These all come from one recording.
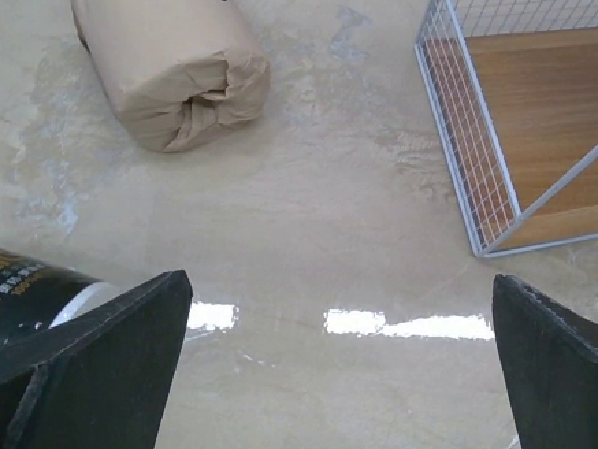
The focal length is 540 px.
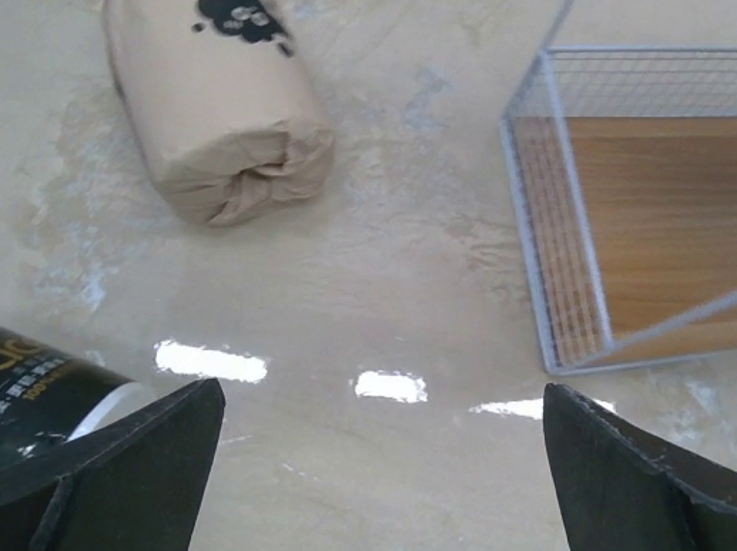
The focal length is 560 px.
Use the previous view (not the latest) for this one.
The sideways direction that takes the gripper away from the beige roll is right.
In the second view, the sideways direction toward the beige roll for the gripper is left.
